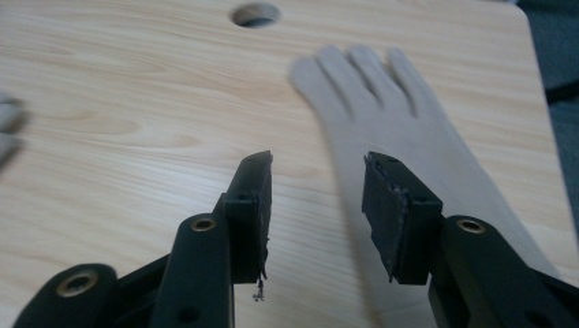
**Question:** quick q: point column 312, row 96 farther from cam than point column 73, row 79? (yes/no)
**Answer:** No

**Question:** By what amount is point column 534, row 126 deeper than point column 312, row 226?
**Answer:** Approximately 36 mm

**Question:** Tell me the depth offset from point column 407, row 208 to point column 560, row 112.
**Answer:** Approximately 947 mm

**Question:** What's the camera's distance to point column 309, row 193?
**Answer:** Approximately 177 mm

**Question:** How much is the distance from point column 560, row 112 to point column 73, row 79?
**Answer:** Approximately 1358 mm

